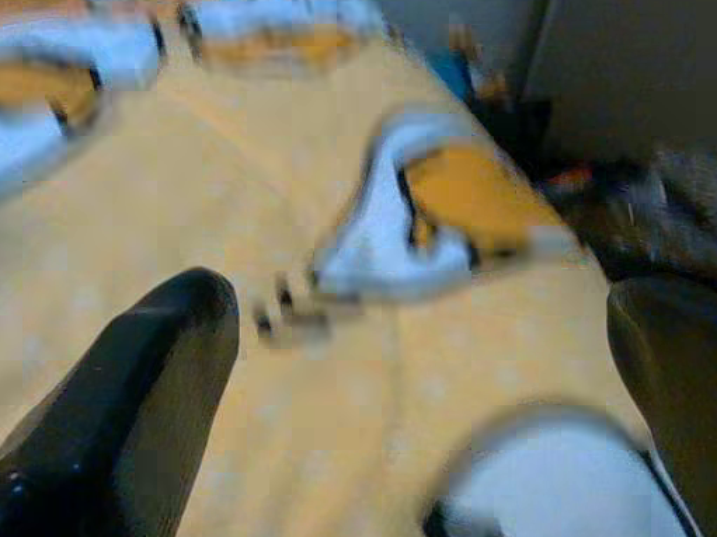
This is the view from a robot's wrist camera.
### If I'm looking through this camera, how far away is the spot at pixel [671, 234]?
About 84.0 cm.

### If I'm looking through this camera, how far away is the spot at pixel [413, 237]?
About 25.7 cm.

### If I'm looking through this camera, how far away is the spot at pixel [110, 167]?
About 27.5 cm.

### If I'm looking through this camera, how far away is the spot at pixel [336, 236]?
About 25.3 cm.

### If I'm looking through this camera, how far away is the spot at pixel [350, 534]?
About 16.6 cm.

